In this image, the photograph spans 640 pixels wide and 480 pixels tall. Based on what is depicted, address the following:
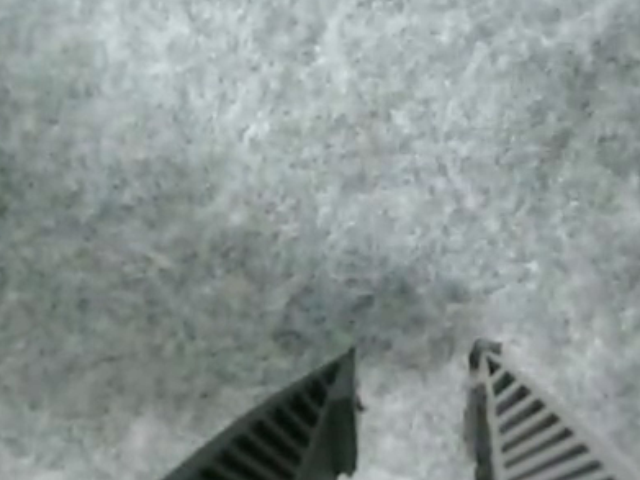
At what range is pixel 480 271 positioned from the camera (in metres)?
0.136

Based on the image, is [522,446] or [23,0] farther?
[23,0]

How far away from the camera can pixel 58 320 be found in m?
0.150

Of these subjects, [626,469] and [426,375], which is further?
[426,375]

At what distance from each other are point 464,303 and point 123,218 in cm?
6.8

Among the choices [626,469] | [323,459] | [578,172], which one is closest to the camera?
[626,469]

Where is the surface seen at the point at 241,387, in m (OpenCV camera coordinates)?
(-0.015, 0.029, 0.144)

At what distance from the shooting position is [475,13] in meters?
0.137

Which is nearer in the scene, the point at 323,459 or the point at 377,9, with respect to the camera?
the point at 323,459

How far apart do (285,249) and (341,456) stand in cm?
4.1

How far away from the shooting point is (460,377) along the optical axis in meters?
0.137

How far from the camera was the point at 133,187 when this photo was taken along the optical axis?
0.148 m

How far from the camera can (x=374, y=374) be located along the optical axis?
5.49 inches

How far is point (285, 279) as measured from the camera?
0.142m

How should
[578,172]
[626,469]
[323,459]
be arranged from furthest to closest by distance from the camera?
[578,172] → [323,459] → [626,469]

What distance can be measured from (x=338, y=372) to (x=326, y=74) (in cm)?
5.7

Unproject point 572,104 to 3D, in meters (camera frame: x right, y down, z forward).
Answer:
(0.046, -0.025, 0.134)

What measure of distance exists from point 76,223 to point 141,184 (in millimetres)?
15

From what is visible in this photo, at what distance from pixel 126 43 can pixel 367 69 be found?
0.154 ft

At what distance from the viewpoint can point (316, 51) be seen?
0.466ft

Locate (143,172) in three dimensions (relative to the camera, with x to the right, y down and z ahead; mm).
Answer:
(-34, -13, 147)

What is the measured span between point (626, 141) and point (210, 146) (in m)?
0.078

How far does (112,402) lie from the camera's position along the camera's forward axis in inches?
5.83
